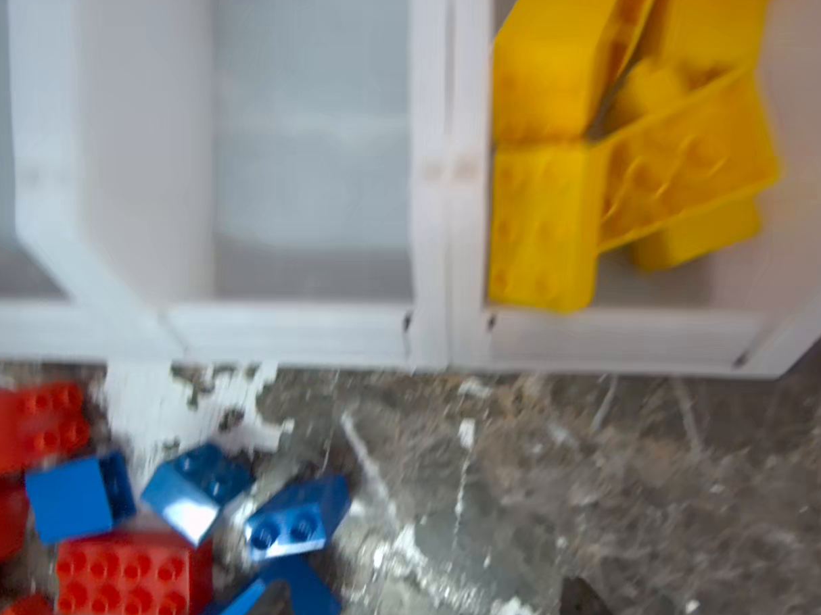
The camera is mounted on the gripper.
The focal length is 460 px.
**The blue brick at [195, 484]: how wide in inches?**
Roughly 1.2 in

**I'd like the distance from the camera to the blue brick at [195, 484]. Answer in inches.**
Roughly 7.4 in

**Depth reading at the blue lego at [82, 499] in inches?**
Roughly 8.2 in

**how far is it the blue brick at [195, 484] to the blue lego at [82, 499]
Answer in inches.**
Roughly 2.6 in

